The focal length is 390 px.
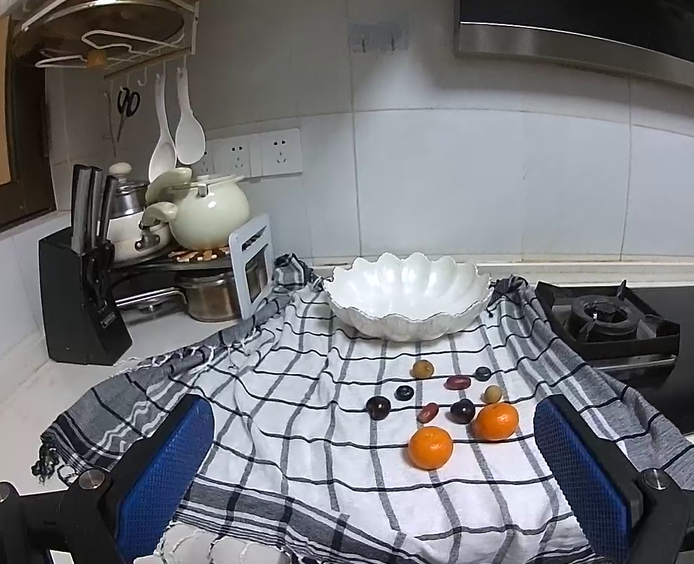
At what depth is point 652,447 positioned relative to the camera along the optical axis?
0.292 metres

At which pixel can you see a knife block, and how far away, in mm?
[83,299], 520 mm

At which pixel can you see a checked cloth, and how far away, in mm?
[289, 425], 431 mm

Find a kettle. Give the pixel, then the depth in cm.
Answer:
(206, 216), 65.2 cm

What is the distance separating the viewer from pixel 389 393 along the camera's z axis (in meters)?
0.475

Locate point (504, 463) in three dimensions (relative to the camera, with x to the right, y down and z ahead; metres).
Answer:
(0.158, 0.184, 0.341)

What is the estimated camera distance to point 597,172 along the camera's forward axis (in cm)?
66.5

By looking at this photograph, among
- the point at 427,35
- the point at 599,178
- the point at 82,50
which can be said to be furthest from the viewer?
the point at 599,178

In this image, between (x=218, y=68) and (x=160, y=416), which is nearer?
(x=160, y=416)

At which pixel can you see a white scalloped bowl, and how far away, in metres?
[410,295], 0.727 metres

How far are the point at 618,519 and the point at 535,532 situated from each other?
0.920 ft

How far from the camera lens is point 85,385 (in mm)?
515

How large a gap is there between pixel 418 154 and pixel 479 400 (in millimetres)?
480

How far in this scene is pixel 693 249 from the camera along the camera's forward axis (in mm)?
676

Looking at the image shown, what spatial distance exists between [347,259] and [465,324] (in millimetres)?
327

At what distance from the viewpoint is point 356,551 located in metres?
0.280

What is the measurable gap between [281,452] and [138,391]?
253 mm

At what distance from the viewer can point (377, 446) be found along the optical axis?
0.390 meters

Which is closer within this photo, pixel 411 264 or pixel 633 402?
pixel 633 402

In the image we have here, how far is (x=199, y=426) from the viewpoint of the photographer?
10.5cm

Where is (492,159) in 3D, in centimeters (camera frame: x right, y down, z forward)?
(28.3, -24.2, 69.8)
